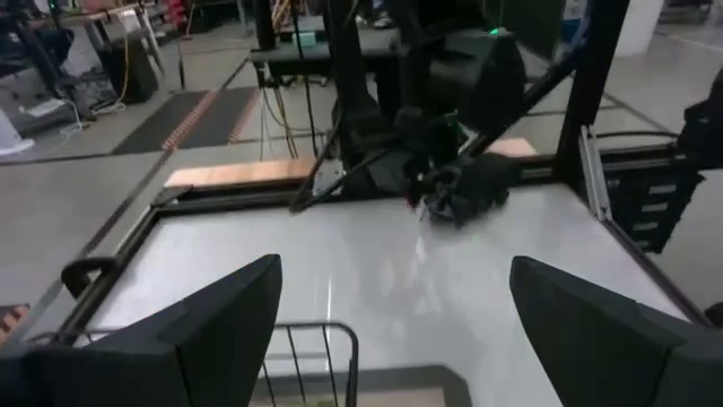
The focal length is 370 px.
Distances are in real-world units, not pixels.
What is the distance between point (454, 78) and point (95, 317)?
1.717 ft

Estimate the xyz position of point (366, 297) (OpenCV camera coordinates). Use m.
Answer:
(0.002, 0.115, 0.464)

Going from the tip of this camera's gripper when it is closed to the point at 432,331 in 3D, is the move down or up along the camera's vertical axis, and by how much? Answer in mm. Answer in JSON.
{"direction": "down", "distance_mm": 123}

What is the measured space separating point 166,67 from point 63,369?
5.275 meters

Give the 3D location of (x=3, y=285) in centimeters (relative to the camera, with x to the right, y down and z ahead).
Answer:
(-169.6, 36.9, 170.6)

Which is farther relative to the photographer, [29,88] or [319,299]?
[29,88]

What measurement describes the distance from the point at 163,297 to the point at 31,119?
3.838 metres

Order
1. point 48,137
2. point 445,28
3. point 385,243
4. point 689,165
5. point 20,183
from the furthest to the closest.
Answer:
point 48,137, point 20,183, point 689,165, point 385,243, point 445,28

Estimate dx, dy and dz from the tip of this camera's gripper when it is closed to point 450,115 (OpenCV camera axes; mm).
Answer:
(74, -109, 252)

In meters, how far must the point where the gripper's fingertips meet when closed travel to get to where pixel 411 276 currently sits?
0.389

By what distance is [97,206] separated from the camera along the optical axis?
2.175 m

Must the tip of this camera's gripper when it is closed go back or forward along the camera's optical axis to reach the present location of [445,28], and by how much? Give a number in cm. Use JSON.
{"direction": "forward", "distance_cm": 20.6}

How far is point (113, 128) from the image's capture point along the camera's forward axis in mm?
3131

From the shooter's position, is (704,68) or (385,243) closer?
(385,243)

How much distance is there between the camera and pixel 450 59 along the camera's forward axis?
306mm

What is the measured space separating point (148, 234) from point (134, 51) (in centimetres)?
381.0

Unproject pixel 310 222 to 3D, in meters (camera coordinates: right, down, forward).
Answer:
(-0.090, 0.025, 0.603)

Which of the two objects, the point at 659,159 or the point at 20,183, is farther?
the point at 20,183

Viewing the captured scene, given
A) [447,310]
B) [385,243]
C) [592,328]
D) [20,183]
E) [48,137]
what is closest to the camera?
[592,328]

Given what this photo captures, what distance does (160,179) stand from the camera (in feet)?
7.700

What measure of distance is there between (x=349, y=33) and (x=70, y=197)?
100.73 inches

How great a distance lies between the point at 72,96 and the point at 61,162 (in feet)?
3.352

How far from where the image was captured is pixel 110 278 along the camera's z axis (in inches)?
20.28

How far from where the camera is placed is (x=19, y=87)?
3.292m

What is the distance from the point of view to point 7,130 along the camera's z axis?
291.2 cm

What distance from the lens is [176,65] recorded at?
4520 millimetres

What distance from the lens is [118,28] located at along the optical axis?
137.32 inches
